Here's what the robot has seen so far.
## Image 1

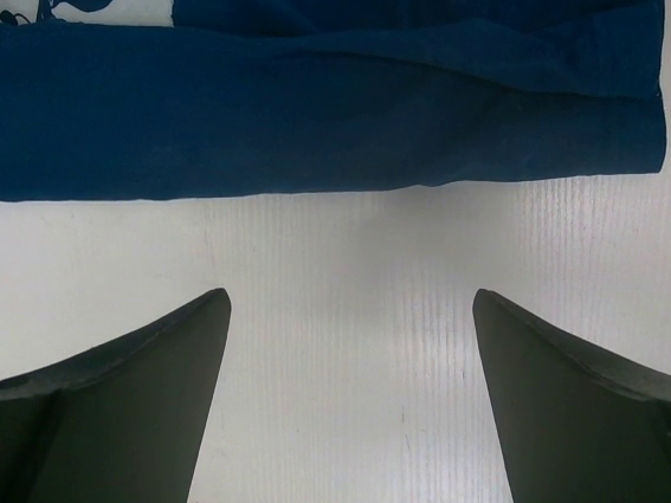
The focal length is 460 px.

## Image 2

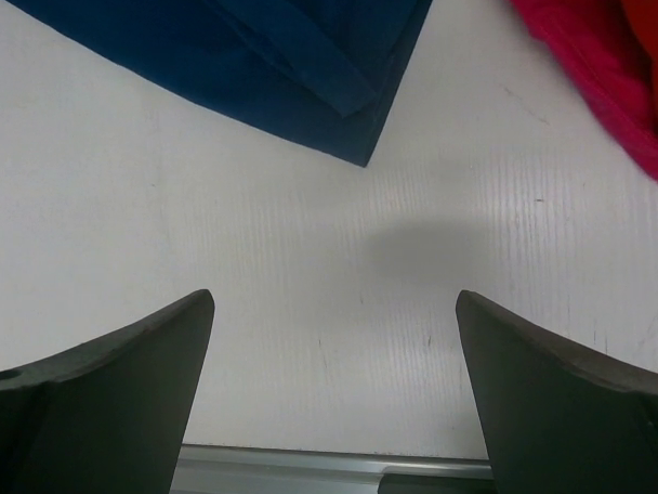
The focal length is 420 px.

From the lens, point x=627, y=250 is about 0.262 m away.
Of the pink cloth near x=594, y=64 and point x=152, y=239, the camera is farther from point x=152, y=239.
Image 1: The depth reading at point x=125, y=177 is 0.303 m.
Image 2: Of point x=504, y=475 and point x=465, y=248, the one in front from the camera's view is point x=504, y=475.
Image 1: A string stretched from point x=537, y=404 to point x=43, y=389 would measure 0.093 m.
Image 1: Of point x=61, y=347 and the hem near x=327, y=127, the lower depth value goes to the hem near x=327, y=127.
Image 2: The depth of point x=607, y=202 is 0.263 m.
